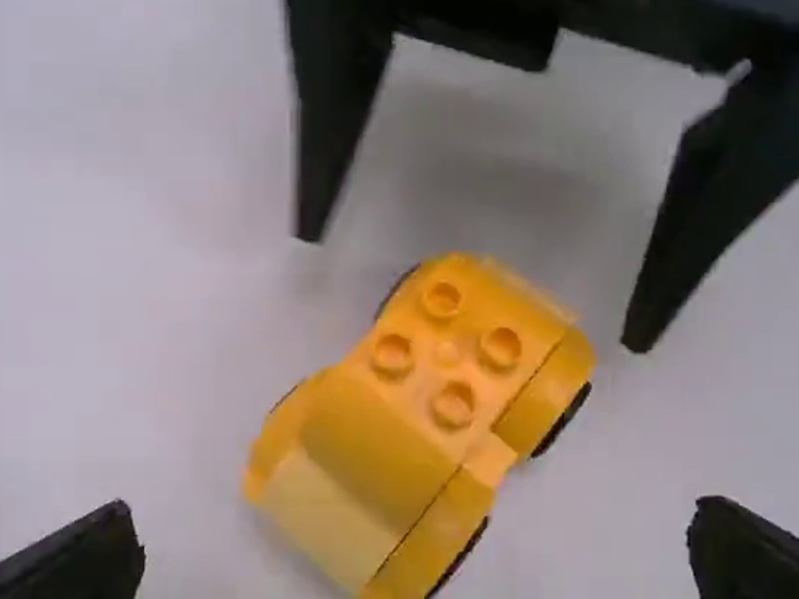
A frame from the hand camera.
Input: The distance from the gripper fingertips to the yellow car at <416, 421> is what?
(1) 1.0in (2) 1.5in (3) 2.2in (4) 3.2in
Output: 1
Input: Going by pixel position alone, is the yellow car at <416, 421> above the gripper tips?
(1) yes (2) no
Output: 1
